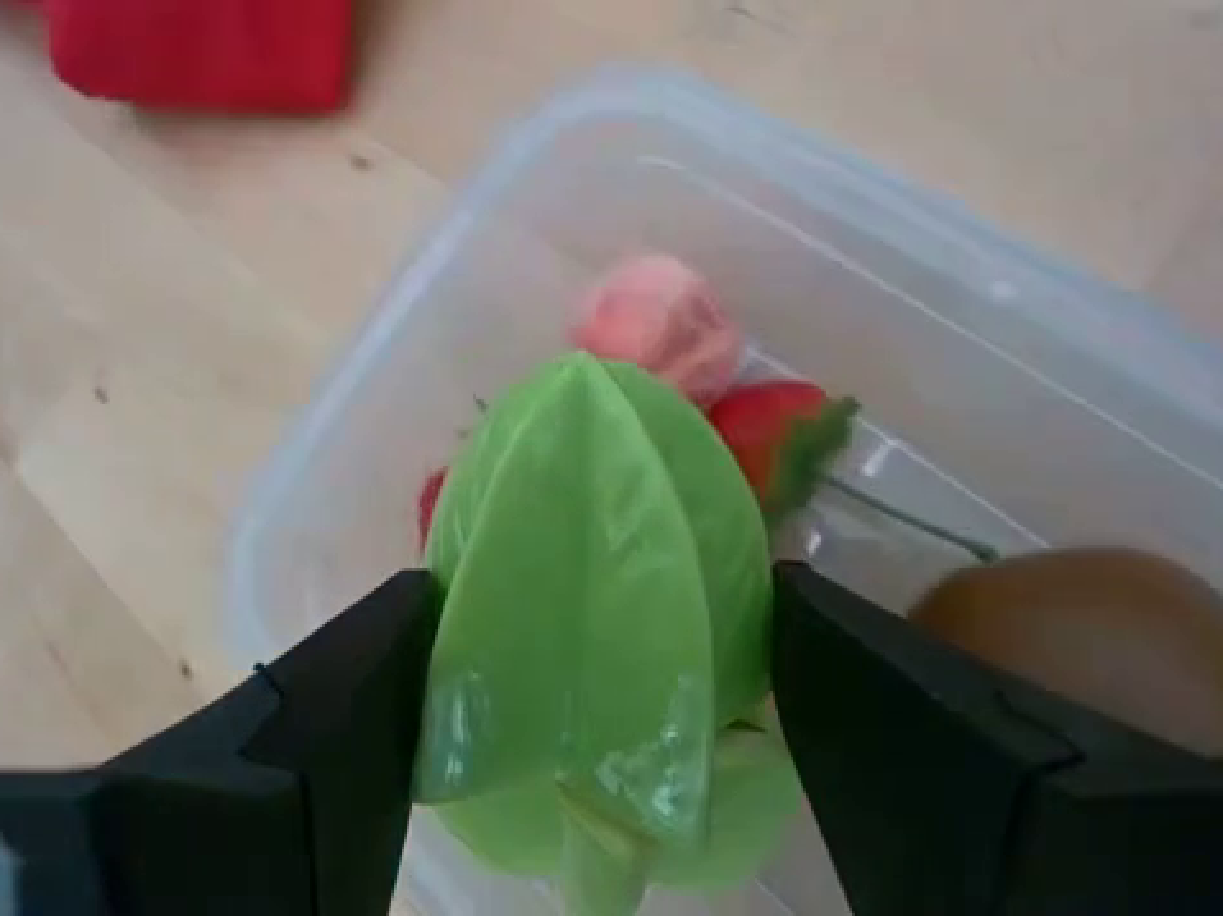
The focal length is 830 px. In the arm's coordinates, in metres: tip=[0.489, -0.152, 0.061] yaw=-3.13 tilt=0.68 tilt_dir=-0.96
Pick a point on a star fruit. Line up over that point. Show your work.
Star fruit: at (597, 610)
Where the gripper would land: (595, 600)
Gap right in the image ≈ 0.006 m
Gap up in the image ≈ -0.001 m
Image right, in the arm's axes = (cos(yaw), sin(yaw)) = (cos(-3.13), sin(-3.13)) = (-1.000, -0.012)
Image up, in the arm's axes = (-sin(yaw), cos(yaw)) = (0.012, -1.000)
Move = gap right × image right + gap up × image up = 0.006 × (-1.000, -0.012) + (-0.001) × (0.012, -1.000) = (-0.006, 0.001) m
New position = tip + move = (0.489, -0.152) + (-0.006, 0.001) = (0.483, -0.151) m
Length of the move = √((-0.006)² + 0.001²) = 0.006 m
Lined up to begin with (within 0.02 m)? 0.006 < 0.02, so yes
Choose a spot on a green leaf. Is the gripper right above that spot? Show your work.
Green leaf: at (807, 456)
Where the gripper would land: (595, 600)
Gap right in the image ≈ 0.023 m
Gap up in the image ≈ 0.027 m
Image right, in the arm's axes = (cos(yaw), sin(yaw)) = (cos(-3.13), sin(-3.13)) = (-1.000, -0.012)
Image up, in the arm's axes = (-sin(yaw), cos(yaw)) = (0.012, -1.000)
Move = gap right × image right + gap up × image up = 0.023 × (-1.000, -0.012) + 0.027 × (0.012, -1.000) = (-0.023, -0.027) m
New position = tip + move = (0.489, -0.152) + (-0.023, -0.027) = (0.466, -0.179) m
Length of the move = √((-0.023)² + (-0.027)²) = 0.035 m
Lined up (within 0.02 m)? 0.035 ≥ 0.02, so no
